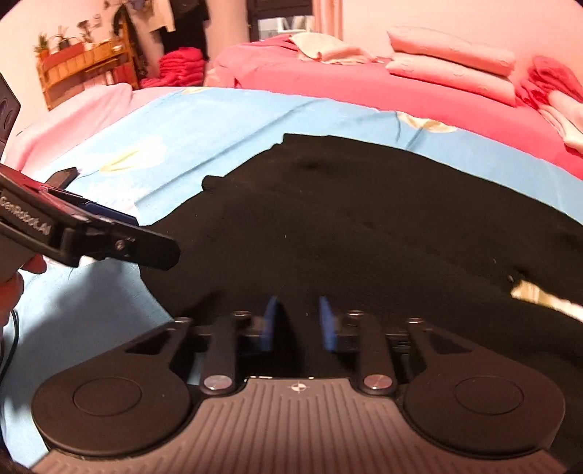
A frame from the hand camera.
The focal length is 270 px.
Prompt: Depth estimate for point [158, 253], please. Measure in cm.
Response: 13.8

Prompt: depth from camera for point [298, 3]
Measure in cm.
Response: 142.3

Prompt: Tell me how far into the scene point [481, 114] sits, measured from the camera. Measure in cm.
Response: 64.7

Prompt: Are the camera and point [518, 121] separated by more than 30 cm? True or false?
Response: True

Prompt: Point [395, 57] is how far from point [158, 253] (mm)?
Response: 1042

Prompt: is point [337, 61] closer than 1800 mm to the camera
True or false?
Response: True

